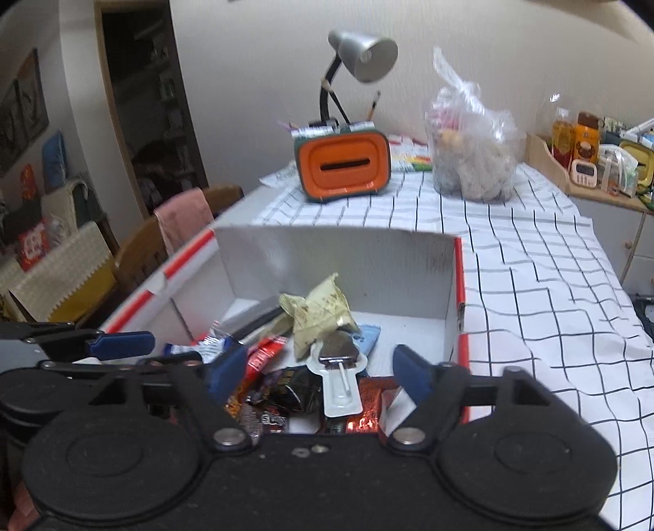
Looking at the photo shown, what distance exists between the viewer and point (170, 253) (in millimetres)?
722

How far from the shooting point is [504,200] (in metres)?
0.537

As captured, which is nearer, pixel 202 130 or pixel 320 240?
pixel 320 240

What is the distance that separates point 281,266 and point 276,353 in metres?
0.104

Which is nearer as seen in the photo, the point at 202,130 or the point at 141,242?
the point at 141,242

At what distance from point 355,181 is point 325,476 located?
604mm

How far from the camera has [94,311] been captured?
1.506 m

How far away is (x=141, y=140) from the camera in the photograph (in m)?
2.742

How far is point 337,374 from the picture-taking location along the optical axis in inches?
9.24

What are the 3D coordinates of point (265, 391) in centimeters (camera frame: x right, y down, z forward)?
(-4.7, 9.6, 24.3)

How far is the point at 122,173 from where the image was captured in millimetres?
1705

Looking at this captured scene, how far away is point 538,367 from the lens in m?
0.240

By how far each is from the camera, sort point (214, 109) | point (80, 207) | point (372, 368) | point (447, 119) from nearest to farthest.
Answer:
1. point (372, 368)
2. point (447, 119)
3. point (214, 109)
4. point (80, 207)

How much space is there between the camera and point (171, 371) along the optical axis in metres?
0.085

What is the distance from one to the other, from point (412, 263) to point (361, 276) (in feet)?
0.191

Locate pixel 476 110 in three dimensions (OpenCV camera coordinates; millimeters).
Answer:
(258, -280, 405)

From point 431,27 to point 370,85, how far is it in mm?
291

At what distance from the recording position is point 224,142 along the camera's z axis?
1.094 meters

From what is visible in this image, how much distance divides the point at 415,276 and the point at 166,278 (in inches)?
9.98

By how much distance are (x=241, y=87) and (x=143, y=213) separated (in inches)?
57.32

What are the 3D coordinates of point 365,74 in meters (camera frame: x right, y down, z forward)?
(0.105, -0.483, 0.602)

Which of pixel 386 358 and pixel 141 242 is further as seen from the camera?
pixel 141 242

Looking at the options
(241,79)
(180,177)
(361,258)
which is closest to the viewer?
(361,258)
